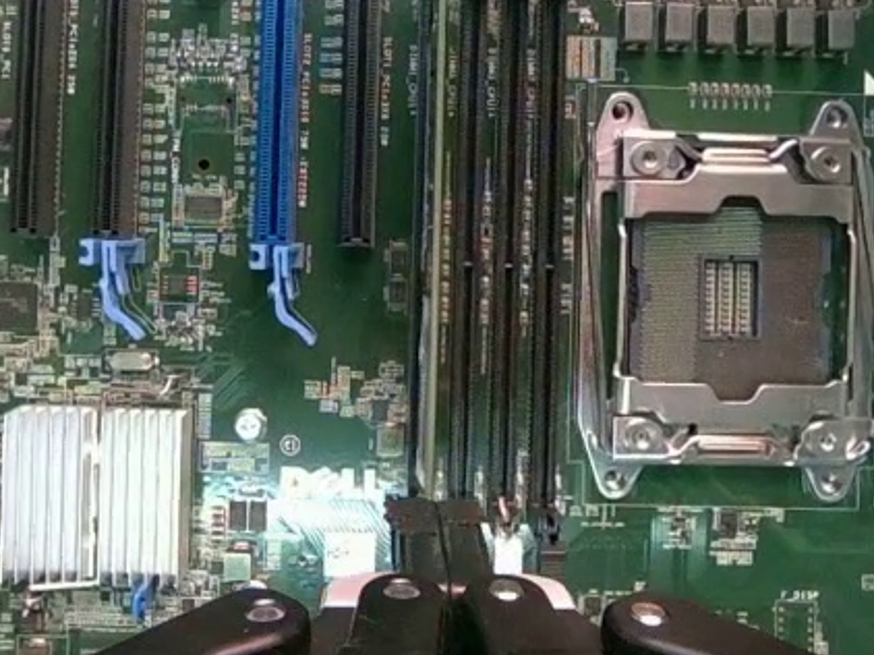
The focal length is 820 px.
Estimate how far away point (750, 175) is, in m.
0.204
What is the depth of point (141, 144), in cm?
21.0
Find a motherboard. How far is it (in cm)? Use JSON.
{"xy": [591, 285], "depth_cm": 20.8}
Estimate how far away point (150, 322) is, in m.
0.209
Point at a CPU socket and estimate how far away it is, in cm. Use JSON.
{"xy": [734, 330], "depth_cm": 20.8}
